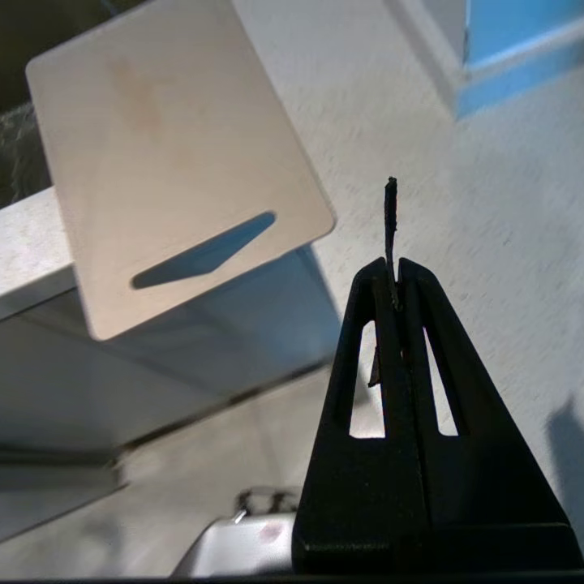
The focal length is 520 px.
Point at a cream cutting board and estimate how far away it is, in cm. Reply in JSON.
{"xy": [179, 167], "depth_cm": 54.7}
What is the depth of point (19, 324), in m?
0.60
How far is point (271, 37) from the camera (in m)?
0.58
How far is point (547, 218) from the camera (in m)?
0.46
